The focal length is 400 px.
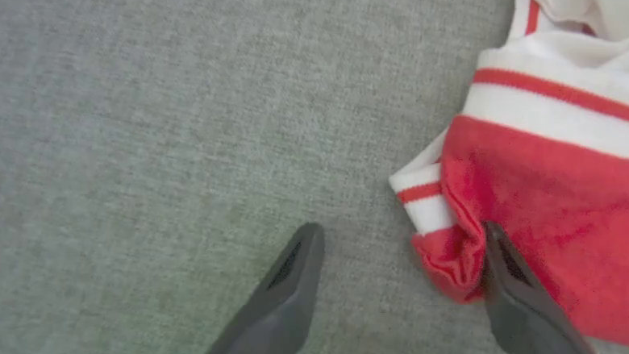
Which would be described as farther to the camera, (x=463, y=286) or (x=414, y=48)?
(x=414, y=48)

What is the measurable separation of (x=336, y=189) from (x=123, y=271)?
0.186ft

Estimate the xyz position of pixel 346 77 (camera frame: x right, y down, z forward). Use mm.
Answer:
(9, -29, 118)

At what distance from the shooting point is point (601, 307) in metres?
0.09

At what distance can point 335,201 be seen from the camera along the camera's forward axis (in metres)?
0.11

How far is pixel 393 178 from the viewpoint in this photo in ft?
0.34

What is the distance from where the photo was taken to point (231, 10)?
0.13 m

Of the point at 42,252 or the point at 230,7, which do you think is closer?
the point at 42,252

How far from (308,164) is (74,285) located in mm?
65

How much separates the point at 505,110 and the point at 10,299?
0.437ft

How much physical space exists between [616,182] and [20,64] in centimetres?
16.9

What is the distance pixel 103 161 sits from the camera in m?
0.12

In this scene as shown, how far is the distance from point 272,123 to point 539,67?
74mm

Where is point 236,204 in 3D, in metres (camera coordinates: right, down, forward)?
(-0.020, 0.007, 0.108)

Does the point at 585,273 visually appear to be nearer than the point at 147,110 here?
Yes

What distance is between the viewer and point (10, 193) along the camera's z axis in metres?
0.12

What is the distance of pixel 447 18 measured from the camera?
12.2 cm

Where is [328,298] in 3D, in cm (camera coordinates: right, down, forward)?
(0.3, 3.1, 9.9)

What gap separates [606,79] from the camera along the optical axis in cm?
9.6

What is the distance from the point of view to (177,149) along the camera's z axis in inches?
4.51

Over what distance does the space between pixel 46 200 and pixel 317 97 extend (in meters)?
0.08
